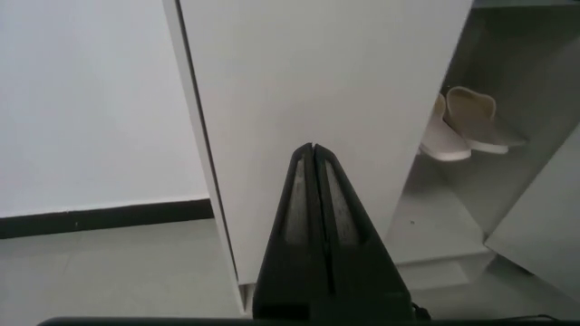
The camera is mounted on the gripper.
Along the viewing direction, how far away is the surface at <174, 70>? ~52 centimeters
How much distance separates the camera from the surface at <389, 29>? ~24 centimeters
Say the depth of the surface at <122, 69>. ~51 centimeters
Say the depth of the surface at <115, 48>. ~48 centimeters
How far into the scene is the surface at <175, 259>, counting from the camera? ~69 centimeters
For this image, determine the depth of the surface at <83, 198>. ~68 centimeters
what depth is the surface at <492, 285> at ~66 centimeters
